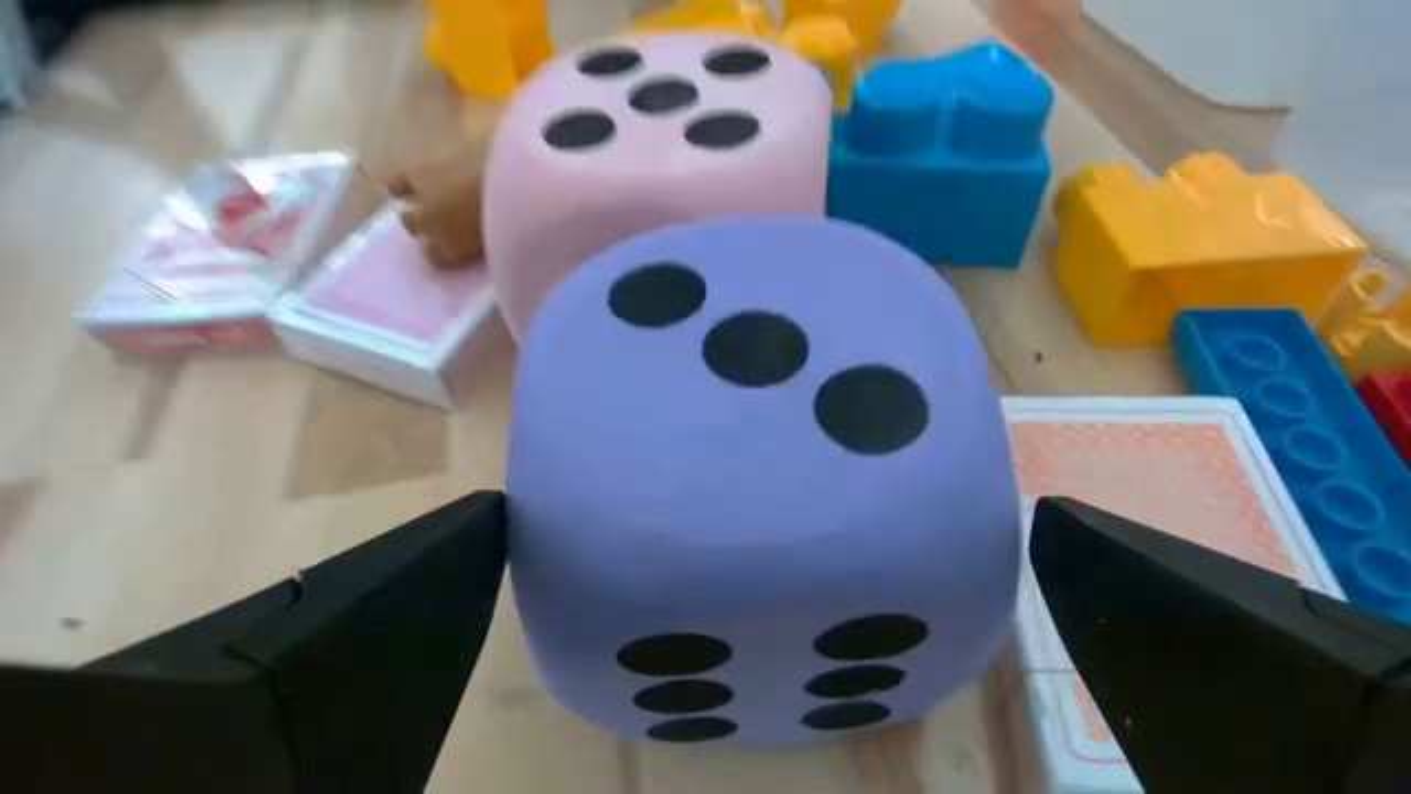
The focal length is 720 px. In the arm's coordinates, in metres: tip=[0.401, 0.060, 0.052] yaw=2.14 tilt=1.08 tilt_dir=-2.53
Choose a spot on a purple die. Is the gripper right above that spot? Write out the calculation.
Purple die: pixel (750, 420)
Going straight down, the gripper lands at: (776, 522)
Error right in the picture ≈ -0.003 m
Error up in the picture ≈ 0.004 m
Picture right, in the arm's axes = (cos(yaw), sin(yaw)) = (cos(2.14), sin(2.14)) = (-0.539, 0.842)
Picture up, in the arm's axes = (-sin(yaw), cos(yaw)) = (-0.842, -0.539)
Move = error right × picture right + error up × picture up = -0.003 × (-0.539, 0.842) + 0.004 × (-0.842, -0.539) = (-0.002, -0.005) m
Goal = tip + move = (0.401, 0.060) + (-0.002, -0.005) = (0.399, 0.055) m
Length of the move = √((-0.002)² + (-0.005)²) = 0.005 m
Lined up (within 0.02 m)? 0.005 < 0.02, so yes
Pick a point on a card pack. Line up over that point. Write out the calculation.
Card pack: pixel (1147, 477)
Going straight down, the gripper lands at: (776, 522)
Error right in the picture ≈ 0.086 m
Error up in the picture ≈ 0.036 m
Picture right, in the arm's axes = (cos(yaw), sin(yaw)) = (cos(2.14), sin(2.14)) = (-0.539, 0.842)
Picture up, in the arm's axes = (-sin(yaw), cos(yaw)) = (-0.842, -0.539)
Move = error right × picture right + error up × picture up = 0.086 × (-0.539, 0.842) + 0.036 × (-0.842, -0.539) = (-0.077, 0.053) m
Goal = tip + move = (0.401, 0.060) + (-0.077, 0.053) = (0.324, 0.113) m
Length of the move = √((-0.077)² + 0.053²) = 0.093 m
Already lined up (within 0.02 m)? 0.093 ≥ 0.02, so no
